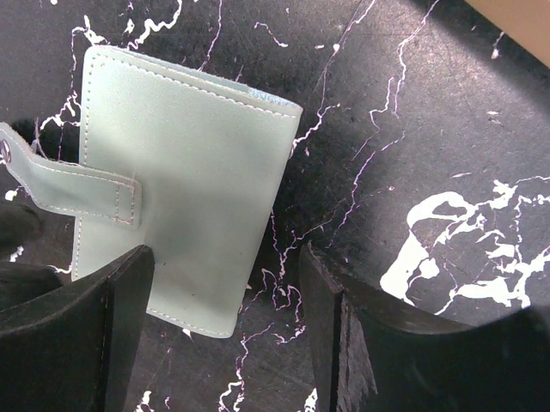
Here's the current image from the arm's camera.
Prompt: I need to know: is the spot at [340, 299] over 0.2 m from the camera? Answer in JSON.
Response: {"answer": false}

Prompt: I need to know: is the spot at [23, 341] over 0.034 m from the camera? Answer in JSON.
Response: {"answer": true}

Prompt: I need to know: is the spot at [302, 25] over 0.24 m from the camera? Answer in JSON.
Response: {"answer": false}

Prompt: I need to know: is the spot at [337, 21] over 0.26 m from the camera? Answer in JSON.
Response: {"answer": false}

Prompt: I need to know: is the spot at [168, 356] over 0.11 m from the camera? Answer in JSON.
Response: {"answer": true}

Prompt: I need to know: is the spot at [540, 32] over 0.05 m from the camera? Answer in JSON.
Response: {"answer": true}

